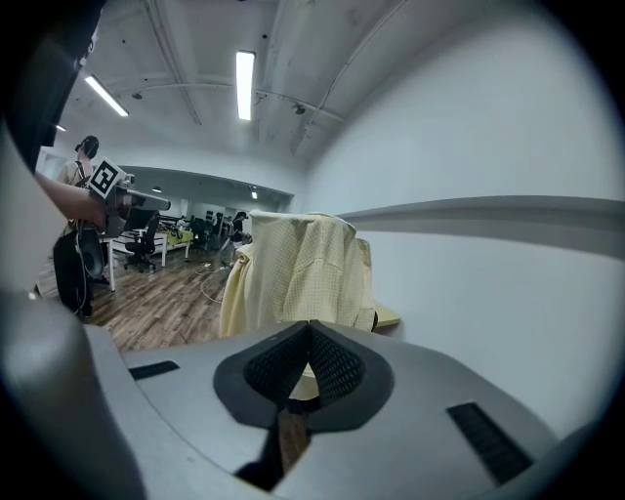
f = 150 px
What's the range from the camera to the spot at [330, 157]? Depth: 2.08m.
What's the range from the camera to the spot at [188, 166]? Depth: 2.36m.
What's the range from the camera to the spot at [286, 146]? Depth: 3.04m.
